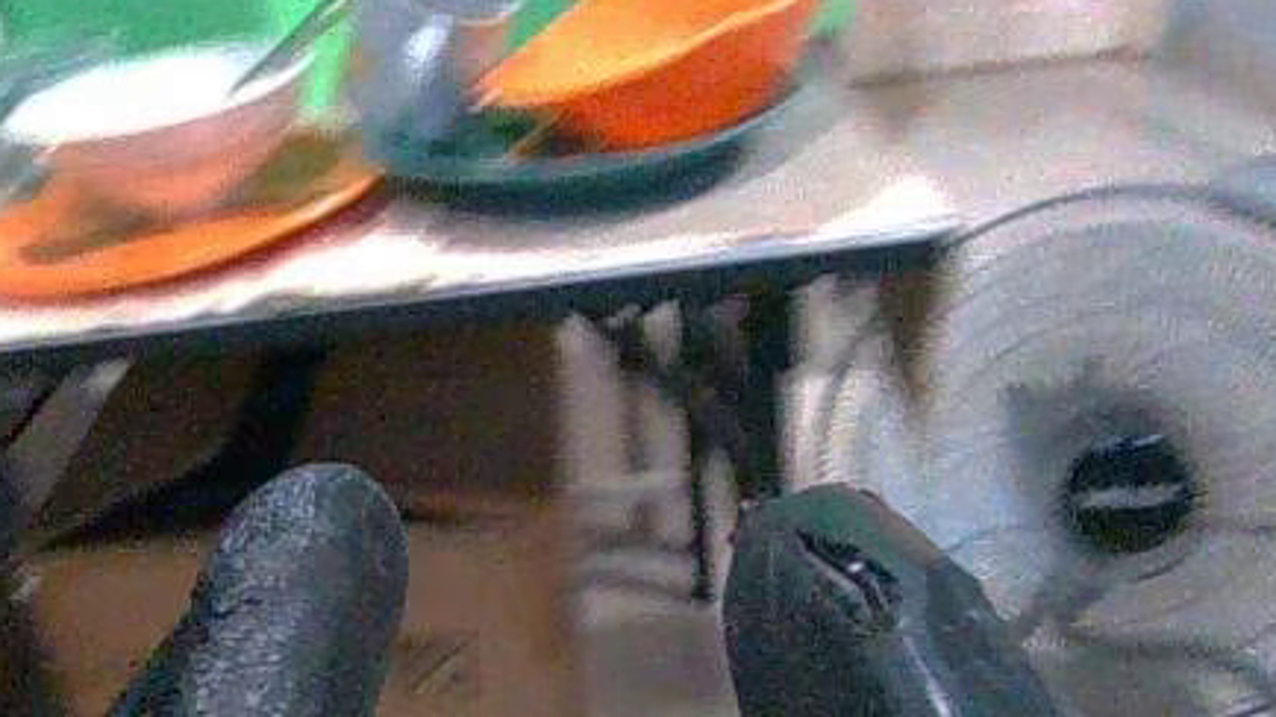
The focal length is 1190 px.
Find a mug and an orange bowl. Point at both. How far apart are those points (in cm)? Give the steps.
Mug: pixel (433, 16), depth ≈ 57.3 cm
Orange bowl: pixel (695, 83), depth ≈ 53.5 cm
Offset across the image ≈ 12.7 cm
Depth offset = 57.3 - 53.5 = 3.8 cm
Distance = sqrt(offset across the image^2 + depth offset^2) = sqrt(12.7^2 + 3.8^2) = 13.3 cm
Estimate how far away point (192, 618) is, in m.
0.07
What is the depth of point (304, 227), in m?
0.59
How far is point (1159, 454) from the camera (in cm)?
89.6
